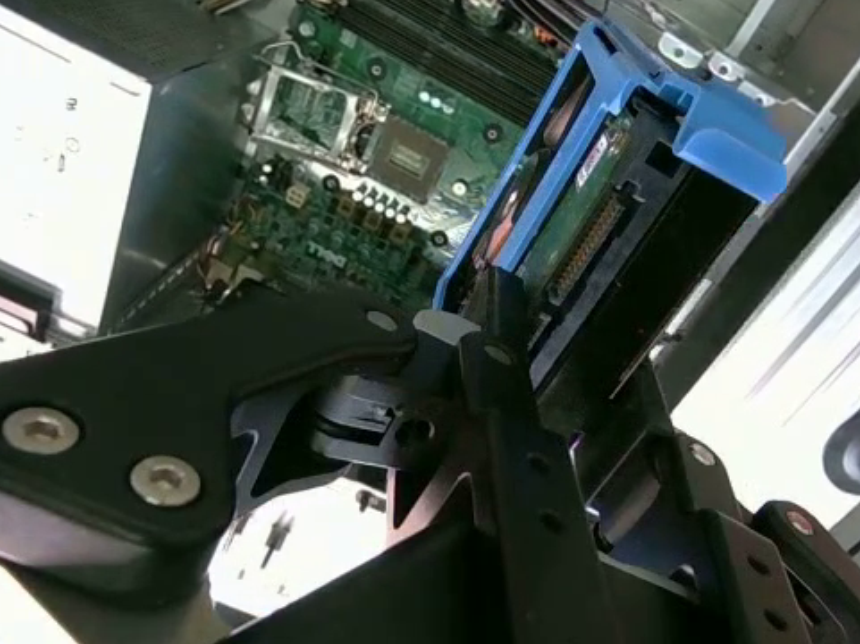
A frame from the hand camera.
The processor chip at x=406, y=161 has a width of 40 millimeters.
